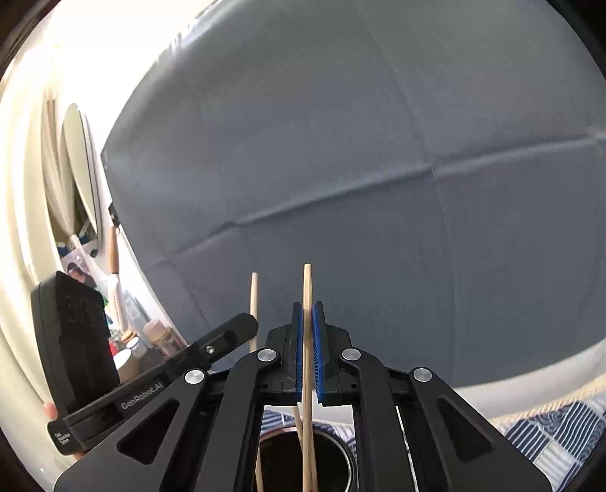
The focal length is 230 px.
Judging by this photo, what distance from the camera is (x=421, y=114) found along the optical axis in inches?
5.58

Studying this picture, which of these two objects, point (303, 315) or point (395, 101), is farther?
point (395, 101)

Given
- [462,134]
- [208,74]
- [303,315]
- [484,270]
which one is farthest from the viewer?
[208,74]

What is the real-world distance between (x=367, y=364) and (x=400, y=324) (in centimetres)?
18.6

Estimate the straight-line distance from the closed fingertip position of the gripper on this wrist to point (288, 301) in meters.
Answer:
0.155

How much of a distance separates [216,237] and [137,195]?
218 millimetres

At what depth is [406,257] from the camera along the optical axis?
0.197 m

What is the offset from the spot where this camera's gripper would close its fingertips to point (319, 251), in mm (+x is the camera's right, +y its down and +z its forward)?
(17, -36, 104)

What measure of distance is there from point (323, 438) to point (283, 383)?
0.137 m

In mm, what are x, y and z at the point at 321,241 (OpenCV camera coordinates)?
(20, -10, 227)

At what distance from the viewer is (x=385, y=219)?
0.628 ft

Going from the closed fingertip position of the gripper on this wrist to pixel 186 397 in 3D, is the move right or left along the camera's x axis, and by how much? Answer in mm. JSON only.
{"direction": "left", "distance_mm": 36}

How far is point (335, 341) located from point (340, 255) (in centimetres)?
14.1

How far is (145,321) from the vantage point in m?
0.577

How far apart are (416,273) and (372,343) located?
110 millimetres

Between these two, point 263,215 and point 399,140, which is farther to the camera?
point 263,215

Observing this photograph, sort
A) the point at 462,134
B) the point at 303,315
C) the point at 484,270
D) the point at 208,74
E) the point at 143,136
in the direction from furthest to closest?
1. the point at 143,136
2. the point at 208,74
3. the point at 484,270
4. the point at 462,134
5. the point at 303,315

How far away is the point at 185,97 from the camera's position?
0.721ft

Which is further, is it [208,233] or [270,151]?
[208,233]

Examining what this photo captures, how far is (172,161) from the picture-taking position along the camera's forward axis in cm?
27.0

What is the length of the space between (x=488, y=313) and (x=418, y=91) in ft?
0.730

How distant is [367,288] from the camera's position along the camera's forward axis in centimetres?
22.8

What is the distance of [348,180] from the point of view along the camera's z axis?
191 mm

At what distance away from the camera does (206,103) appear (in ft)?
0.696

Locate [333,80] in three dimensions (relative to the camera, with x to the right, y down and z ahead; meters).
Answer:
(0.027, -0.144, 0.157)

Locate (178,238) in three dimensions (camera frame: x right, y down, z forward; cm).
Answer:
(-19.2, -2.0, 32.9)

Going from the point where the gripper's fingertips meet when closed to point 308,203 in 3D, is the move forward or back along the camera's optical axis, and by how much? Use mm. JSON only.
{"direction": "forward", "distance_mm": 87}
